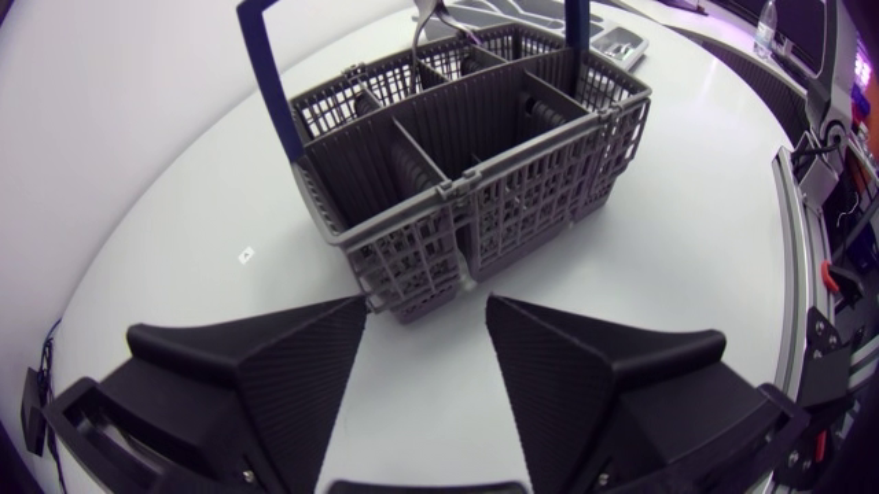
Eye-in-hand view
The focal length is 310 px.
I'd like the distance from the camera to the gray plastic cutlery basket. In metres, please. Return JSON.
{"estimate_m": 0.216}

